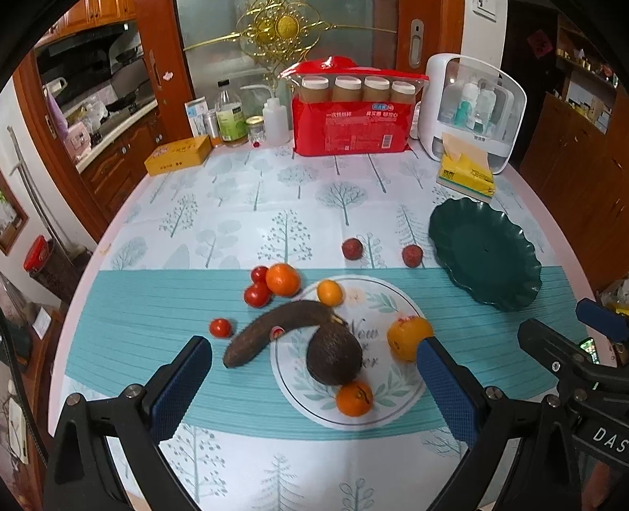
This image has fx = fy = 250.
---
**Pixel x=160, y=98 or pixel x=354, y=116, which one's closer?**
Pixel x=354, y=116, it seems.

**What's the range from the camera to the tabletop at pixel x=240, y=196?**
Looks like 467 mm.

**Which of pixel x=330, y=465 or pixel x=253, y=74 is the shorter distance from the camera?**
Pixel x=330, y=465 is the nearer one.

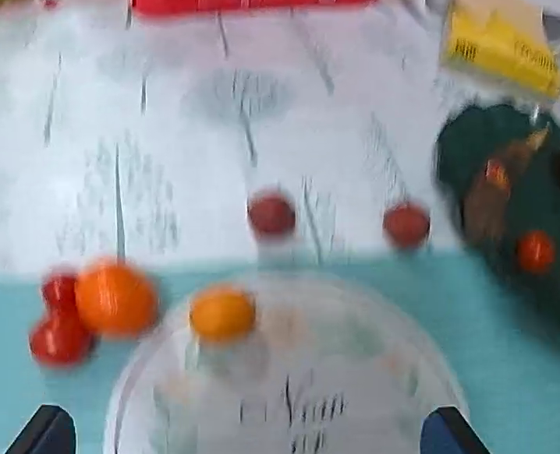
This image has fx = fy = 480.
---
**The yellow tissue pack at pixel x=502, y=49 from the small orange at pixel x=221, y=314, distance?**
Roughly 398 mm.

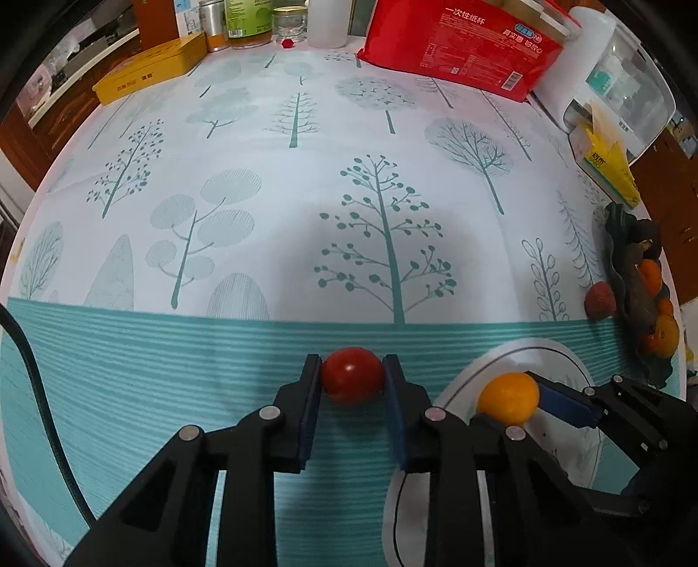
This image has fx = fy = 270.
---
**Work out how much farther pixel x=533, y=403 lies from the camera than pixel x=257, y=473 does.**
It's 52 mm farther away.

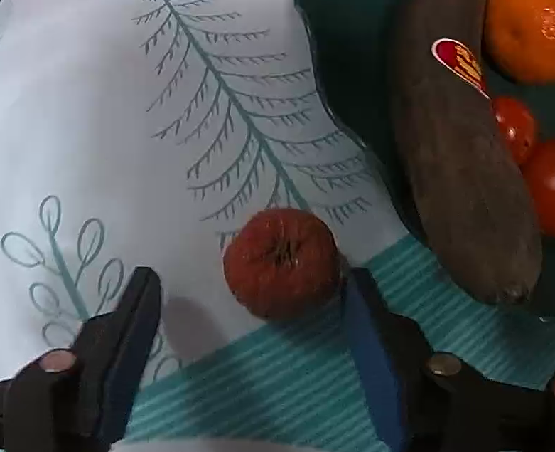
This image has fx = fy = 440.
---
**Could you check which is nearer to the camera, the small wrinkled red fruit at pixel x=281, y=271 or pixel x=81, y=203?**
The small wrinkled red fruit at pixel x=281, y=271 is in front.

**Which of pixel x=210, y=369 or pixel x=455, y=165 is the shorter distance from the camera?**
The nearer one is pixel x=455, y=165.

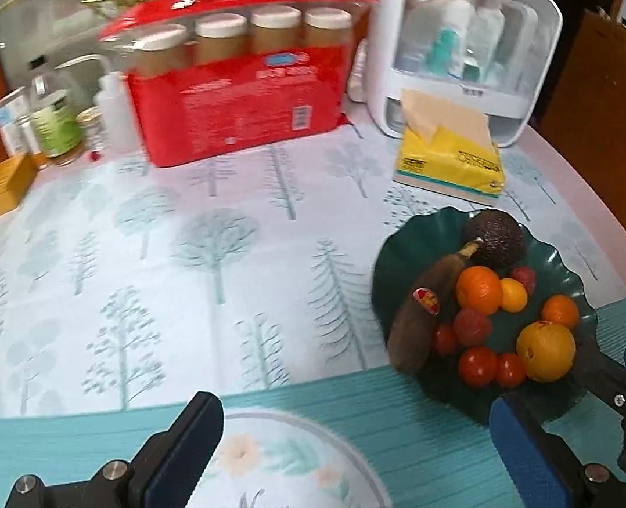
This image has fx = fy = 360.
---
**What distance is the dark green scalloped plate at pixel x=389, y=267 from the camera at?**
Roughly 319 mm from the viewpoint.

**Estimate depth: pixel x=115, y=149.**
485 mm.

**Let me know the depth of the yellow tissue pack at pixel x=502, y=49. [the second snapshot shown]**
Depth: 435 mm.

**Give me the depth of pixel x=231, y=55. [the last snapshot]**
It's about 359 mm away.

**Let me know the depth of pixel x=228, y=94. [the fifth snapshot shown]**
Looks like 394 mm.

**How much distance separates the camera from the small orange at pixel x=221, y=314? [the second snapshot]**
Roughly 246 mm from the viewpoint.

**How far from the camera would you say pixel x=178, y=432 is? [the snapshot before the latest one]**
Approximately 122 mm.

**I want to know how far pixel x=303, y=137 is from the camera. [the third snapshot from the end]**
181 mm or so.

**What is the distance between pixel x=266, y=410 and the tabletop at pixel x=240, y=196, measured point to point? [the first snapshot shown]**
Around 382 mm, point to point.

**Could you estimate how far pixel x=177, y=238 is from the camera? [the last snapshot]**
About 368 mm from the camera.

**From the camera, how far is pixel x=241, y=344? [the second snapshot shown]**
Roughly 264 mm from the viewpoint.

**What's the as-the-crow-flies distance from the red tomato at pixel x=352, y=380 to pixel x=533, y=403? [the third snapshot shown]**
Roughly 95 mm.

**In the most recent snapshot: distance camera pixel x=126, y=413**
It's about 245 mm away.

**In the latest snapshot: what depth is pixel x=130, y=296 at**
About 319 mm from the camera.

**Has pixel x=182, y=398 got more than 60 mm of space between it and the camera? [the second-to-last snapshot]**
Yes

